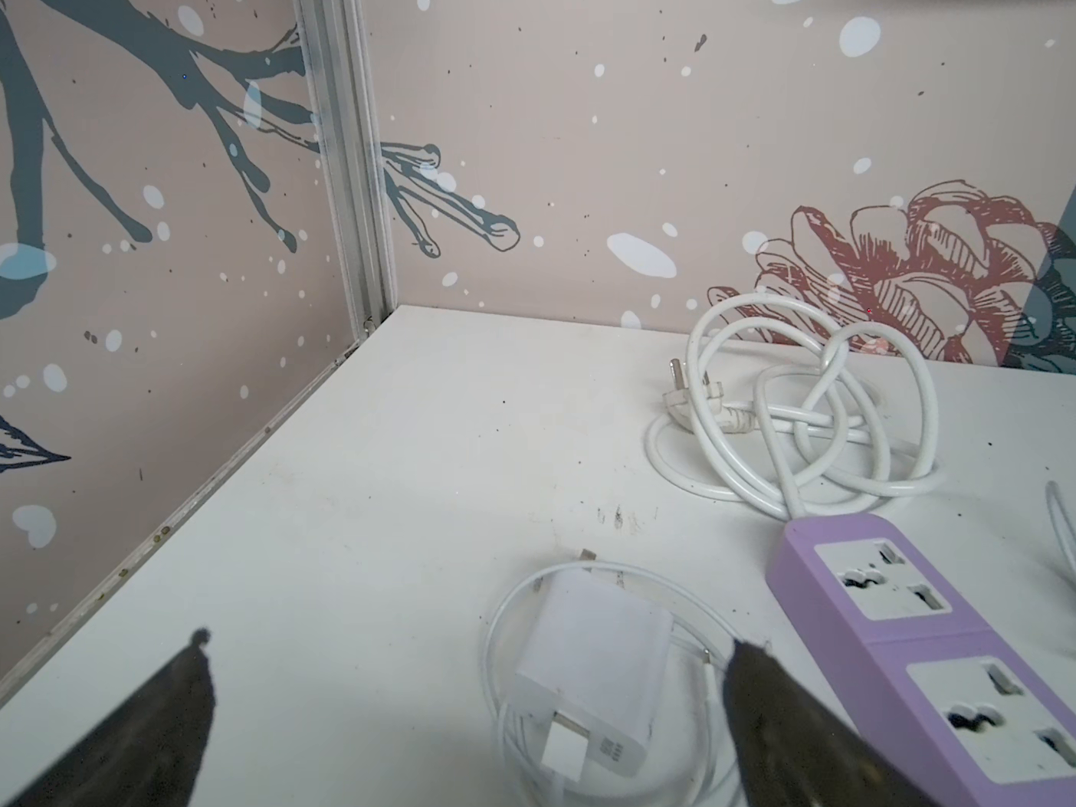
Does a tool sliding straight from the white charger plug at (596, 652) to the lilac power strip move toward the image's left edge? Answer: no
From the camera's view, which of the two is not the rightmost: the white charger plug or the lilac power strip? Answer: the white charger plug
